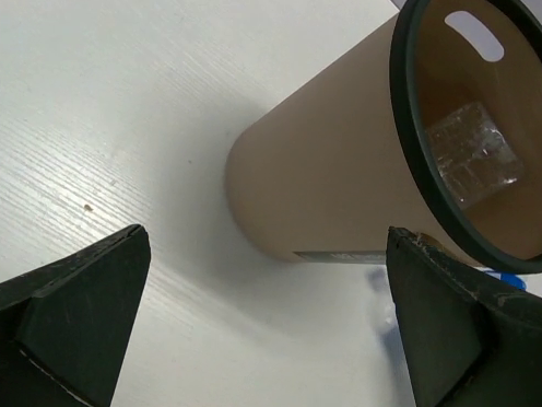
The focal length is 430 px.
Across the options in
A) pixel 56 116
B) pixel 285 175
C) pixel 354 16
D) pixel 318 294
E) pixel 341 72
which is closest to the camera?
pixel 341 72

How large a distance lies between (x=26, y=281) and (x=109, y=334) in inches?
1.27

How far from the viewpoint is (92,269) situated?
0.107m

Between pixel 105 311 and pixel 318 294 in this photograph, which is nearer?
pixel 105 311

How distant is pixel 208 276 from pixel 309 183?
157mm

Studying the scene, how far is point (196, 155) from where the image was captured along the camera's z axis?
0.413 meters

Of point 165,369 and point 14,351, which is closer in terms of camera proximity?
point 14,351

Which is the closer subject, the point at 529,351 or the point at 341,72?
the point at 529,351

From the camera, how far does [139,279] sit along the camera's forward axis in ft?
0.470

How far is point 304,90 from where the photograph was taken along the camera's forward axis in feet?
1.059

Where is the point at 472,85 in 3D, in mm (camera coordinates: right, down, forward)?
(167, -97, 346)

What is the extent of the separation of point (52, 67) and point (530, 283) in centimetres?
74.5

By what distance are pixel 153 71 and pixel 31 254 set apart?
192mm

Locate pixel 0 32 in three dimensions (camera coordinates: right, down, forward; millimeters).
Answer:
(-215, -136, 338)

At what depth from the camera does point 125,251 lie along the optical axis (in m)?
0.129

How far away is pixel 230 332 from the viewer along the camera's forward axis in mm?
405

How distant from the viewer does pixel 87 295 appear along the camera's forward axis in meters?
0.106

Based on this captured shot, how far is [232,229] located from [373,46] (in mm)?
234

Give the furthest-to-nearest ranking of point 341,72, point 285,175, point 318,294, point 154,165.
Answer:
point 318,294 > point 154,165 > point 285,175 > point 341,72

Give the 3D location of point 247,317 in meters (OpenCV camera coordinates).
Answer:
(-0.022, 0.109, 0.416)

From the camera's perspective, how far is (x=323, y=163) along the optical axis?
278 millimetres

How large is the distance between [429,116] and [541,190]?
10.7 cm

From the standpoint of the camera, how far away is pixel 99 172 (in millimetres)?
364
